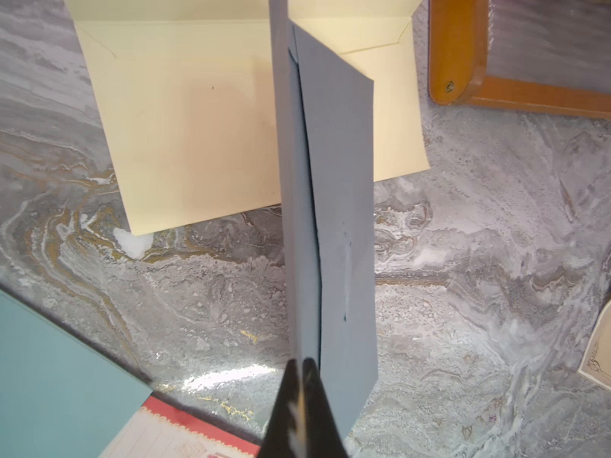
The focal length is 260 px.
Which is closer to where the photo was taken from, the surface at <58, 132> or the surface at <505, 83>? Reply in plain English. In the comparison between the surface at <58, 132> and the surface at <505, 83>, the closer to the camera is the surface at <58, 132>.
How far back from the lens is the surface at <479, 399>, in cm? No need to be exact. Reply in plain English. Along the camera's viewing axis, the surface at <479, 399> is 26 cm out.
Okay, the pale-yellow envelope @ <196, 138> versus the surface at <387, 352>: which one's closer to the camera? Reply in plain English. Of the pale-yellow envelope @ <196, 138> and the surface at <387, 352>, the one in front from the camera's view is the pale-yellow envelope @ <196, 138>.
